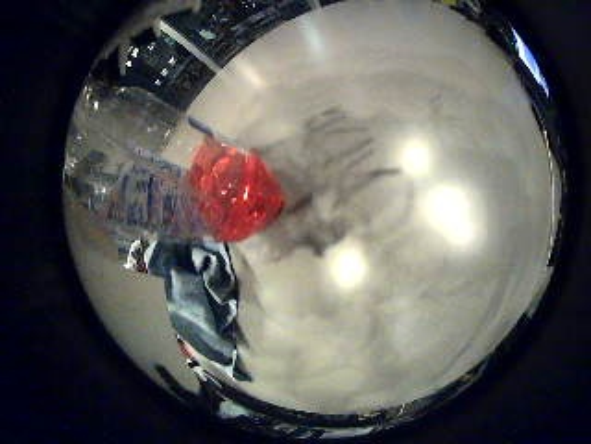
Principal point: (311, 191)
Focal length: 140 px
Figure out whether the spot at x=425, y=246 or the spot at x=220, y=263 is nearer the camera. spot at x=425, y=246
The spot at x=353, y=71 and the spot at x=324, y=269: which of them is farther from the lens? spot at x=353, y=71
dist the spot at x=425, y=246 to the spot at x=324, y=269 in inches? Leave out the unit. 3.0
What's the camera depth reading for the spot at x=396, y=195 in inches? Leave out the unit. 3.6
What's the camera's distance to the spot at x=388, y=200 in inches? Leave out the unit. 3.7
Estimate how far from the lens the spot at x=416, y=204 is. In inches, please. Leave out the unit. 3.4
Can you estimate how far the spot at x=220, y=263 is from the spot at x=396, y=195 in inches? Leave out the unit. 7.3
